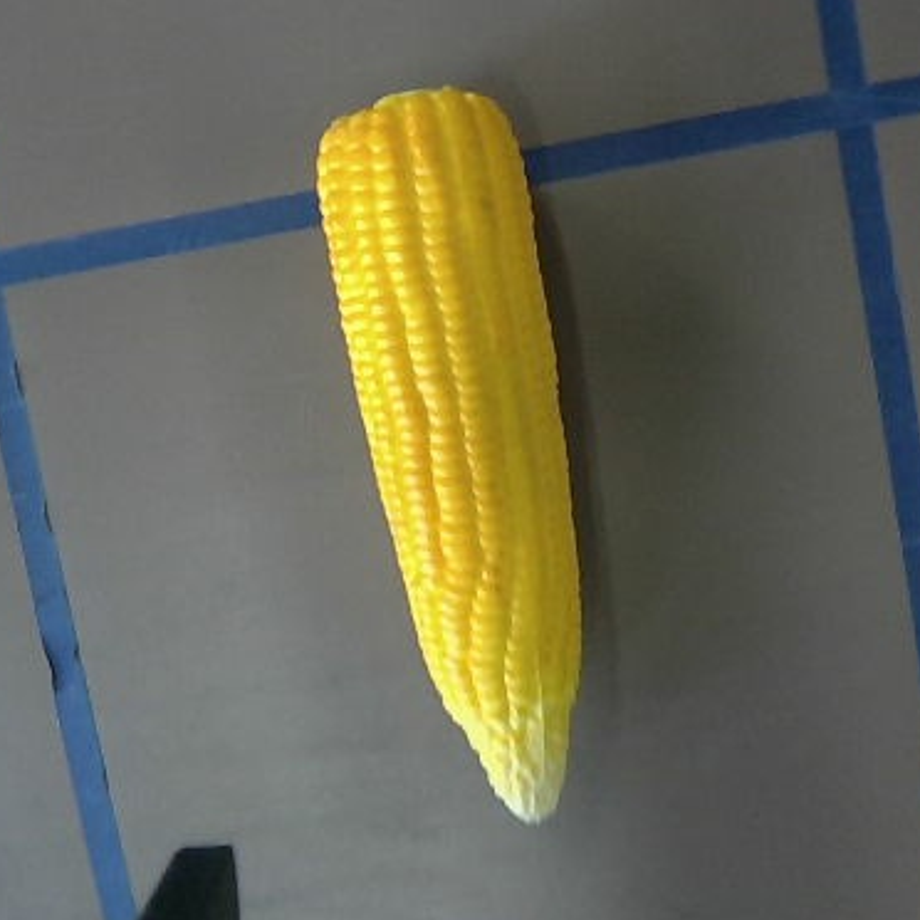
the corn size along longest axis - 184 millimetres.
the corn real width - 47 millimetres.
